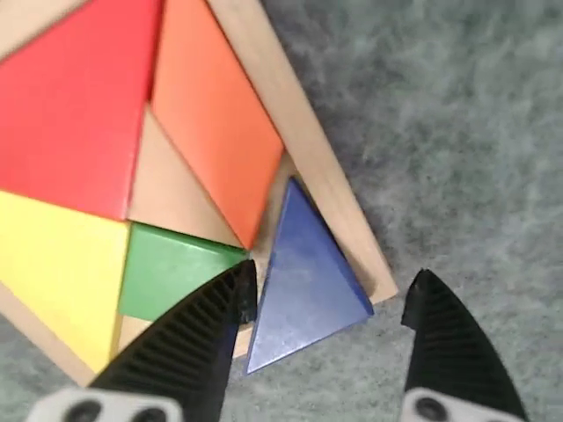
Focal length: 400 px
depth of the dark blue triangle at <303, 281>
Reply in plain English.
5.1 in from the camera.

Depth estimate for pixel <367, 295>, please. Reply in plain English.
Around 5.3 in.

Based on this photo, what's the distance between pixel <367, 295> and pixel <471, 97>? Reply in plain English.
2.7 in

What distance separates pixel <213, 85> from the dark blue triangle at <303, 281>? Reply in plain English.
The distance is about 2.6 in.

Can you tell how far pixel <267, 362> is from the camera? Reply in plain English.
The camera is 5.8 in from pixel <267, 362>.

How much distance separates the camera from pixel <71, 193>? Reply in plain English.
It's about 4.8 in away.

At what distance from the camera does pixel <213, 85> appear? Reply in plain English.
Close to 4.2 in.

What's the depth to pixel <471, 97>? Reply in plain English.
That's 4.4 in.

